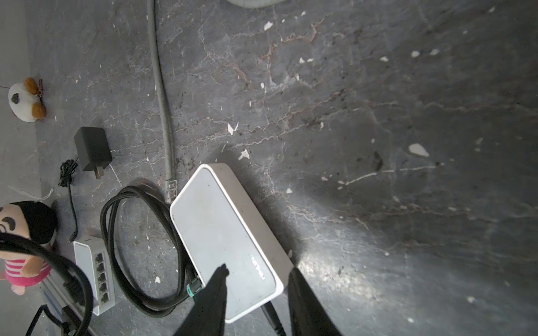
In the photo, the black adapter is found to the left of the gripper.
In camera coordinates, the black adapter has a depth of 25.6 centimetres.
